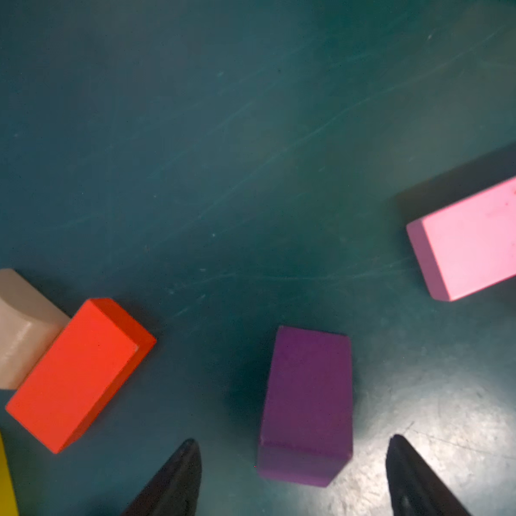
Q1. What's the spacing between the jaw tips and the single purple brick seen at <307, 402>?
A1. 0.015 m.

